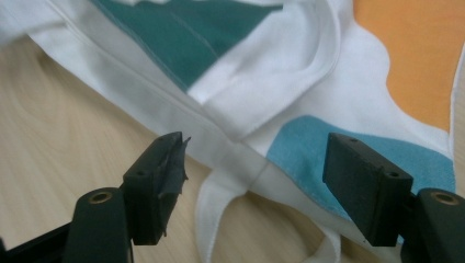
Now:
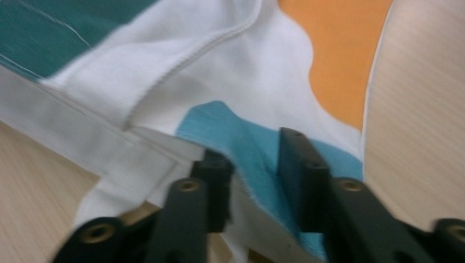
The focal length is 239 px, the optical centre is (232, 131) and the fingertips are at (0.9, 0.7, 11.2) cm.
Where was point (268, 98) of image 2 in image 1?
[347, 104]
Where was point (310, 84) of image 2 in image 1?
[389, 91]
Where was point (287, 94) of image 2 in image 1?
[366, 100]
